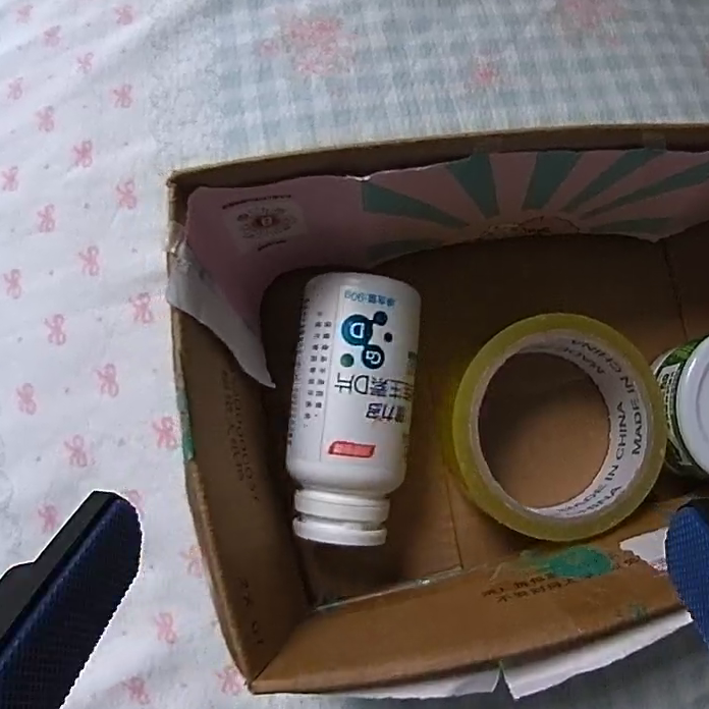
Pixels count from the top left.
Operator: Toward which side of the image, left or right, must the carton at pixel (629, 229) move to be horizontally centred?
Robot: left
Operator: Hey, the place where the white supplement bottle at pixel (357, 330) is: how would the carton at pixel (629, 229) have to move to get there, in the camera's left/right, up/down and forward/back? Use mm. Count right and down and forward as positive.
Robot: [-128, +48, -51]
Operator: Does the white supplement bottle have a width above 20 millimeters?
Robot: Yes.
